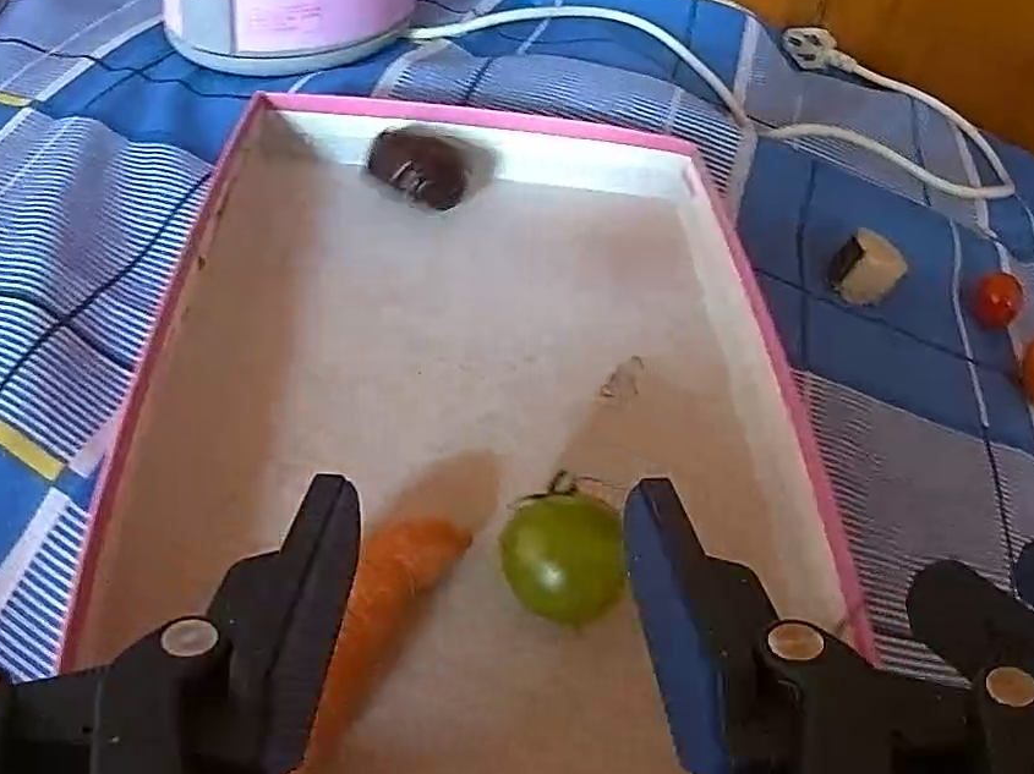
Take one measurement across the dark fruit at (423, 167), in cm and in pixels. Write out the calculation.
True size ≈ 4.0 cm
Edge pixels: (373, 142), (466, 188)
Apparent size = √((466 - 373)² + (188 - 142)²) = 104 px
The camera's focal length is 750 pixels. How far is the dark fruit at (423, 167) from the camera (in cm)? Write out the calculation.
Depth = focal length · true size / apparent size = 750 · 4.0 / 104 = 28.8 cm
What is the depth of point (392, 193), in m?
0.295
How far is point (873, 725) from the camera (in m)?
0.060
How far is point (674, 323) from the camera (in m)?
0.268
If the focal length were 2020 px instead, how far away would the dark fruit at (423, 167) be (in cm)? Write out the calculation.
Depth = focal length · true size / apparent size = 2020 · 4.0 / 104 = 77.7 cm
